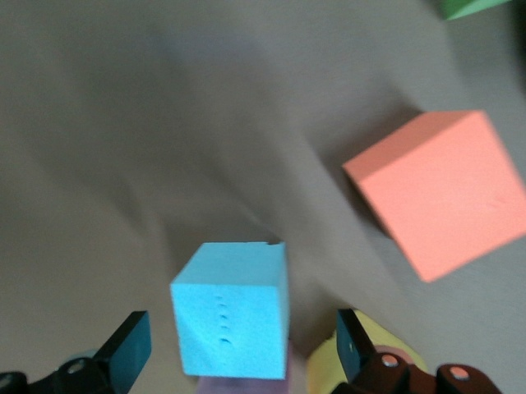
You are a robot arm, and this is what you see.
### If the dimpled blue block near (231,289) were exchanged with the orange block near (440,182), would the dimpled blue block near (231,289) have to travel leftward in the camera's view?
Options: yes | no
no

### Sliding the orange block near (440,182) toward the dimpled blue block near (231,289)? Push it left or right, as the camera sees it?
Options: right | left
left

